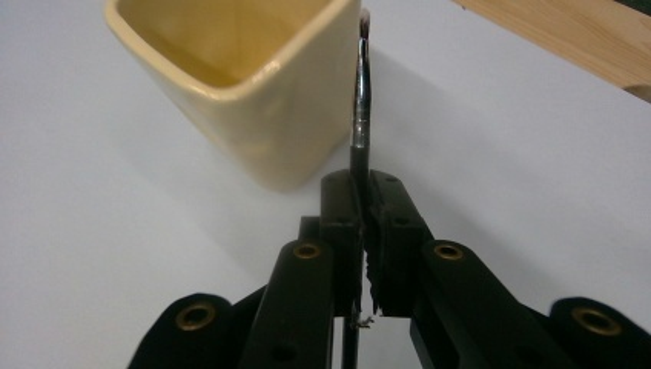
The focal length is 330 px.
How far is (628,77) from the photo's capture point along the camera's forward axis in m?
0.250

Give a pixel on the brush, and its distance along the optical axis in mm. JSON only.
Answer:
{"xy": [361, 99], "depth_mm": 102}

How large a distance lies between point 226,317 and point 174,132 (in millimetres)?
210

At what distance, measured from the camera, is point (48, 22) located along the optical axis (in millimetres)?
285

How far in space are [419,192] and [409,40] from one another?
4.75 inches

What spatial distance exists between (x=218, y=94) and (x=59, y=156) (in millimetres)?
201

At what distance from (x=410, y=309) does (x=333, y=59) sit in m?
0.102

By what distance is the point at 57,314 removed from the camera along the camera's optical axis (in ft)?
0.660

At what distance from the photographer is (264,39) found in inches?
8.02

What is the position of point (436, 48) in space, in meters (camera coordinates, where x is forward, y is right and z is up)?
(0.246, 0.083, 0.100)

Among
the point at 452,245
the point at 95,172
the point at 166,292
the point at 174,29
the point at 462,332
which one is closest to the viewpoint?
the point at 462,332

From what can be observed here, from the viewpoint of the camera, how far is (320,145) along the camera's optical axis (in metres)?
0.185

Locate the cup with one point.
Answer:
(229, 85)

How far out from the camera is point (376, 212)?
8.6 cm

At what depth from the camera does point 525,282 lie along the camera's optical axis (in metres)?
0.187

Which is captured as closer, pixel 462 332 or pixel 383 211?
pixel 462 332

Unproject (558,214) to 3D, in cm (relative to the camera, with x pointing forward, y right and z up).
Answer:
(19.8, 14.0, -1.8)

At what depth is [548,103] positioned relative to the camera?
8.83 inches

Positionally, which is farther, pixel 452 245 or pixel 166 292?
pixel 166 292
